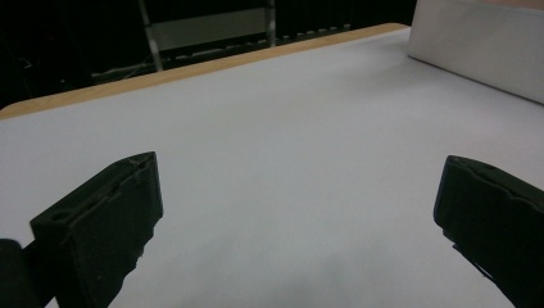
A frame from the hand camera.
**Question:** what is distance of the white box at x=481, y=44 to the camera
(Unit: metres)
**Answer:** It's roughly 0.354 metres from the lens.

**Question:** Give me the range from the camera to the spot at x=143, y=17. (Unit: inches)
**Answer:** Estimated at 58.2 inches.

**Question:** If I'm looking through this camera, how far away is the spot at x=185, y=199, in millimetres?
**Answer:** About 224 millimetres.

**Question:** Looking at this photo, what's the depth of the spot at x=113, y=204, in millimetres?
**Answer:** 67 millimetres or so.

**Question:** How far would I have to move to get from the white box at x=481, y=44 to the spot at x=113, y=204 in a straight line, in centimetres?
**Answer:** That's roughly 44.7 centimetres.

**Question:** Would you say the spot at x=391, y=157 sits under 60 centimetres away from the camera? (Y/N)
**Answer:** Y

